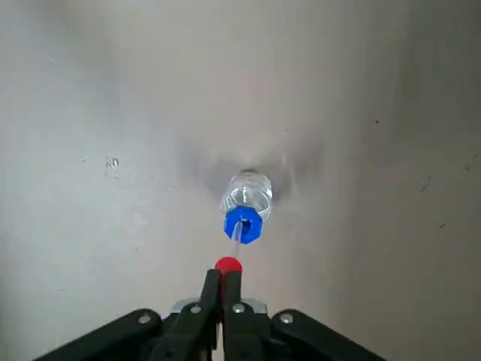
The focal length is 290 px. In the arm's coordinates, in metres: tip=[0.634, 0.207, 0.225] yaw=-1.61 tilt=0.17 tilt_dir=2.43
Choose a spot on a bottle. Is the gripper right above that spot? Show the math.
Bottle: at (246, 203)
Going straight down, the gripper lands at: (245, 211)
Error right in the image ≈ -0.001 m
Error up in the image ≈ 0.002 m
Image right, in the arm's axes = (cos(yaw), sin(yaw)) = (cos(-1.61), sin(-1.61)) = (-0.039, -0.999)
Image up, in the arm's axes = (-sin(yaw), cos(yaw)) = (0.999, -0.039)
Move = error right · image right + error up · image up = -0.001 · (-0.039, -0.999) + 0.002 · (0.999, -0.039) = (0.002, 0.001) m
Goal = tip + move = (0.634, 0.207) + (0.002, 0.001) = (0.636, 0.208) m
Length of the move = √(0.002² + 0.001²) = 0.002 m
Lined up (within 0.02 m)? 0.002 < 0.02, so yes
